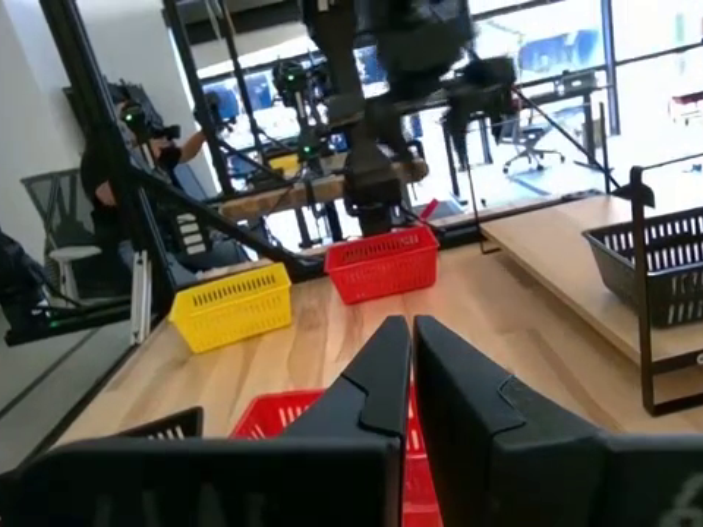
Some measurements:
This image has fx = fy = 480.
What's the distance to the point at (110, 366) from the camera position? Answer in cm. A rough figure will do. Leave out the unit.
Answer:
67
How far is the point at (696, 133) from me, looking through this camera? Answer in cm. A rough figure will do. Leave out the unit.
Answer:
313
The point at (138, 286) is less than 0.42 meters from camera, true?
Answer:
no
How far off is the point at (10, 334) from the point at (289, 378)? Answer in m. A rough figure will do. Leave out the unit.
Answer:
0.60
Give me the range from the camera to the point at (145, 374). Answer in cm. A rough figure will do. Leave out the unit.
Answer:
60
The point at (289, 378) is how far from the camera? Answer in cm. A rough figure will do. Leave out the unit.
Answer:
51
